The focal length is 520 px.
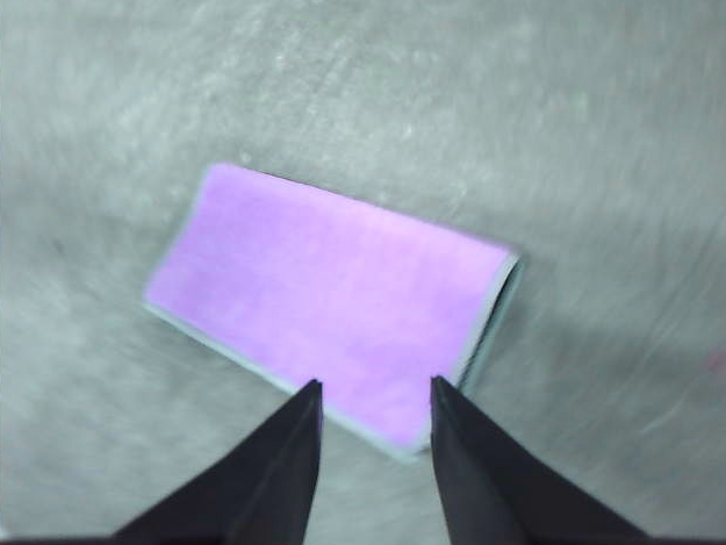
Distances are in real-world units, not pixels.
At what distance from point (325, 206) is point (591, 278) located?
0.17 m

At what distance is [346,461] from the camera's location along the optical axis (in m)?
0.28

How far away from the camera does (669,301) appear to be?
0.25 m

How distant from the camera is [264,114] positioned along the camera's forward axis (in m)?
0.41

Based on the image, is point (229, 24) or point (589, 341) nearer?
point (589, 341)

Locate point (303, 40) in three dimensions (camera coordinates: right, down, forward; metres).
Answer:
(-0.049, -0.191, 0.435)

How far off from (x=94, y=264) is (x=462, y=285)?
29.6cm

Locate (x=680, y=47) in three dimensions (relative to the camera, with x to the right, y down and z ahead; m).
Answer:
(0.186, -0.133, 0.305)

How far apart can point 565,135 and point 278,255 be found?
0.632 feet

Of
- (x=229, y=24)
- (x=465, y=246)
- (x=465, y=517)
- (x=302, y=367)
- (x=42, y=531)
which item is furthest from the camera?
(x=229, y=24)

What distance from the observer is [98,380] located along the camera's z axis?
14.53 inches

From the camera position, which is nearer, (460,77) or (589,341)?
(589,341)

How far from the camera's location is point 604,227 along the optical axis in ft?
0.92

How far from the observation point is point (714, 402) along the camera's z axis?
0.23 metres

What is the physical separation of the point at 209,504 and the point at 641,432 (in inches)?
8.76

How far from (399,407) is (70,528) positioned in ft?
0.74

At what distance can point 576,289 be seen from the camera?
0.894 ft

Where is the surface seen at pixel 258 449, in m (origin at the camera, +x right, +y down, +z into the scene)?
(-0.018, 0.030, 0.090)

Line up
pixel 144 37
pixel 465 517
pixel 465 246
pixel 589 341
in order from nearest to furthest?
pixel 465 517 < pixel 589 341 < pixel 465 246 < pixel 144 37

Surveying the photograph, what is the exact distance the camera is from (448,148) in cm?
33.8

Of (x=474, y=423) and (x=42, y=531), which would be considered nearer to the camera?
(x=474, y=423)

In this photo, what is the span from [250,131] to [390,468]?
0.27m

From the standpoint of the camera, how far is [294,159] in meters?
0.38
